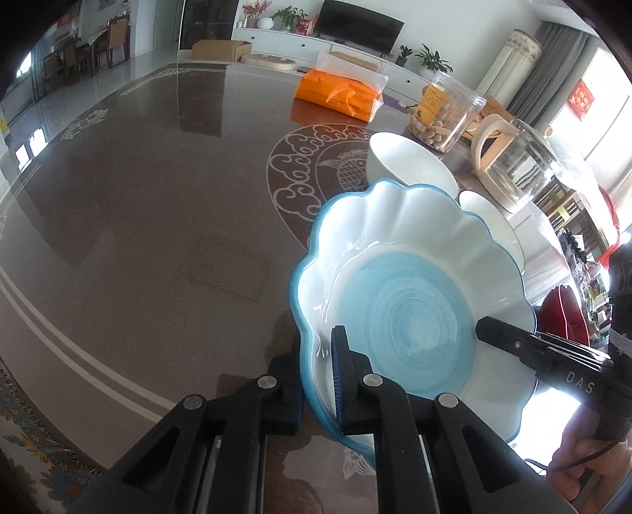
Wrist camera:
Q: Does the photo show a scalloped white plate? Yes or no?
A: yes
Q: Need depth of the surface at (141, 166) from the camera. Use a full sentence.
A: The distance between the lens and the surface at (141, 166) is 20.0 cm.
Q: If I'm looking through this camera, how far away is the surface at (481, 321)? Use a full sentence.
A: The z-distance from the camera to the surface at (481, 321) is 15.1 cm.
Q: How far off is the dark table at (158, 197) from whoever took this picture? Use a full sentence. It may not be in the frame, in which case answer "none".
A: From the viewpoint of this photo, the dark table at (158, 197) is 18.9 cm away.
